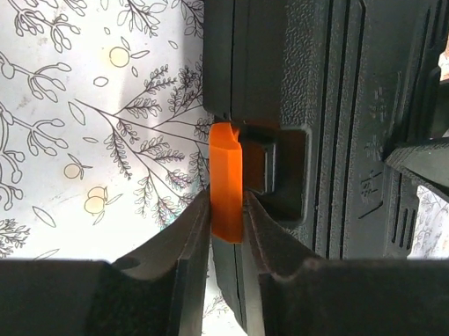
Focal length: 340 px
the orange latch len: 4.6 centimetres
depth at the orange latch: 12.6 centimetres
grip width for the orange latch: 1.2 centimetres
